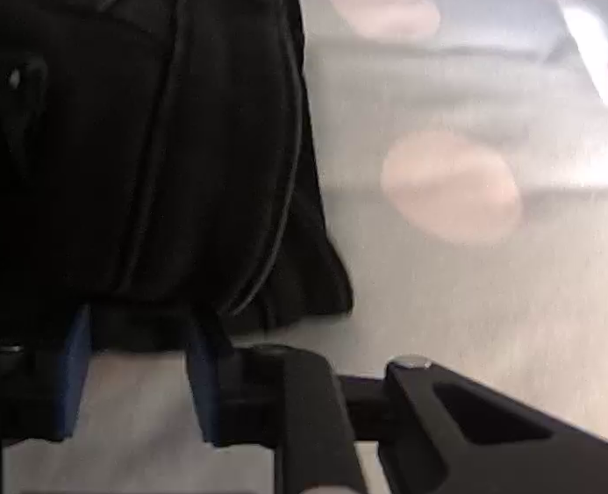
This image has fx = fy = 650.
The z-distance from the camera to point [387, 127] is 319 mm.
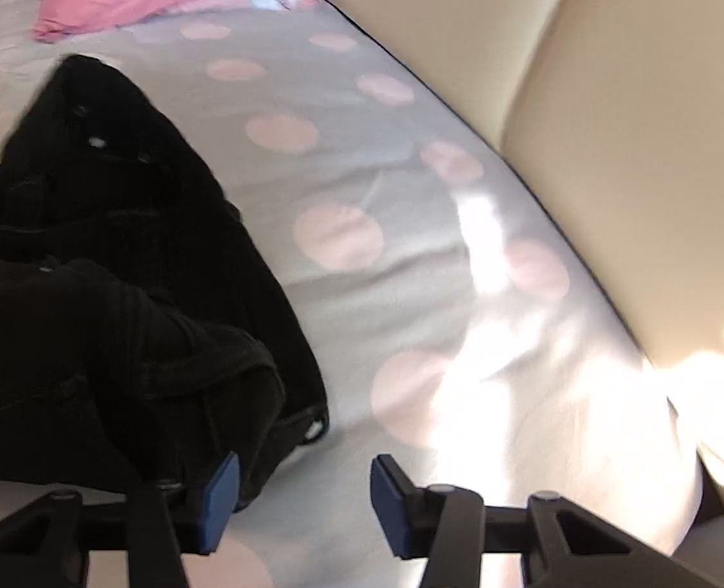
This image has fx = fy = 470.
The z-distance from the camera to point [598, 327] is 402 mm.
